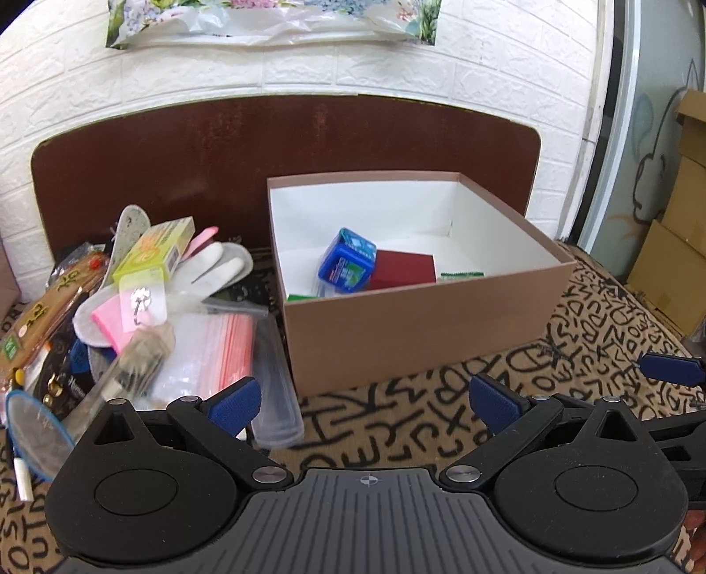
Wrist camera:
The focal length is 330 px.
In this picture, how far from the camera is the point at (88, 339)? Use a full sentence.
From the viewpoint of this photo, the point at (88, 339) is 22.7 cm away.
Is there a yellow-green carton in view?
yes
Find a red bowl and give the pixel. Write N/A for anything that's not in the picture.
N/A
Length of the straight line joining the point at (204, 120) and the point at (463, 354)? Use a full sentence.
Taking depth into account, the point at (204, 120) and the point at (463, 354) are 42.2 cm apart.
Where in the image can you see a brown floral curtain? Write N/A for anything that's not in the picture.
N/A
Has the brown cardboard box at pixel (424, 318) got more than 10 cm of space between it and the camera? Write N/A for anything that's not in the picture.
yes
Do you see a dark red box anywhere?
yes
